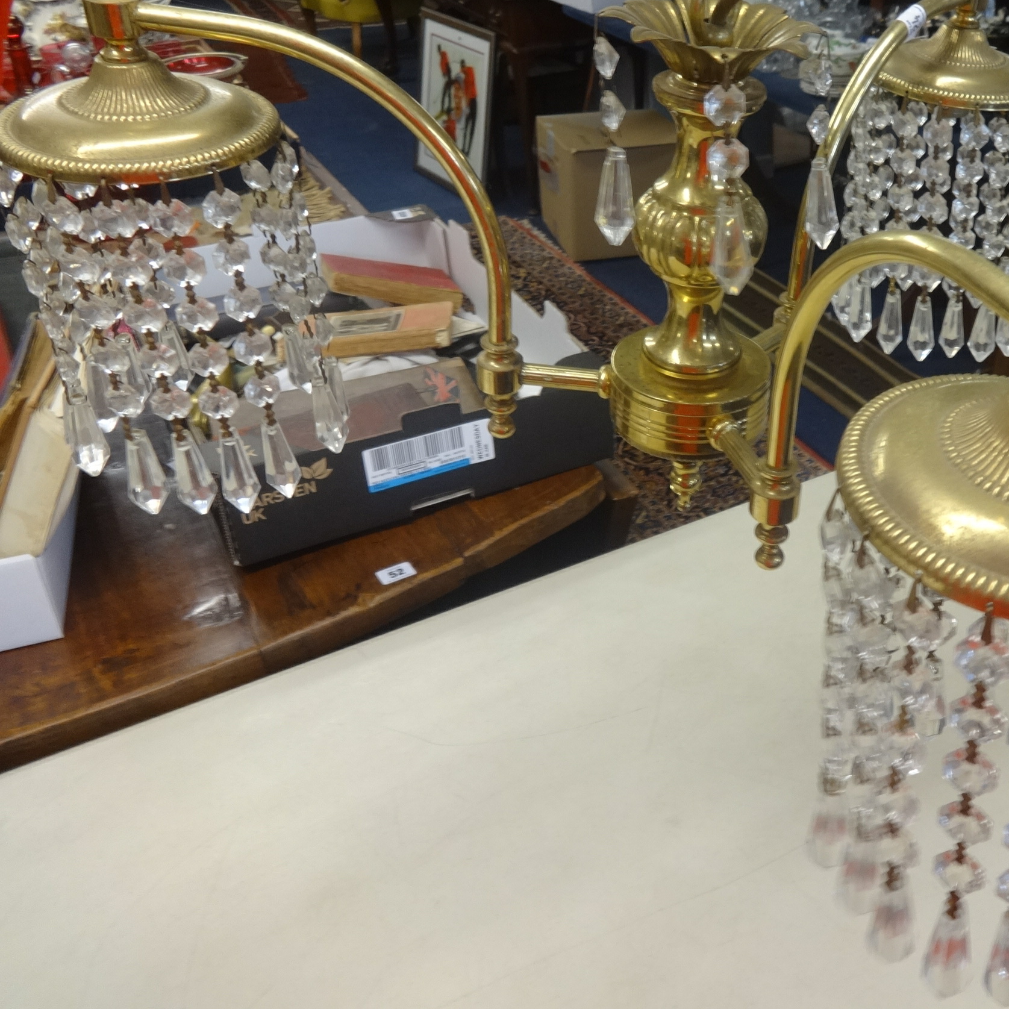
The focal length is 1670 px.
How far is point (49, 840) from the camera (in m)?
0.96
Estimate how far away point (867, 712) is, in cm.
65.0
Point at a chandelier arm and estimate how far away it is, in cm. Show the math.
Pixel: (426, 132)
Opposite edges: (146, 3), (521, 374)
Apparent size = √((521 - 146)² + (374 - 3)²) = 528 px
True size ≈ 23.0 cm
Distance from the camera = focal length · true size / apparent size = 1670 · 23.0 / 528 = 72.7 cm
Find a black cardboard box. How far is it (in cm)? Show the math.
Pixel: (414, 469)
Opposite edges: (220, 526), (607, 412)
Apparent size = √((607 - 220)² + (526 - 412)²) = 403 px
True size ≈ 34.5 cm
Distance from the camera = focal length · true size / apparent size = 1670 · 34.5 / 403 = 143.0 cm
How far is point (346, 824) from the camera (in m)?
0.96
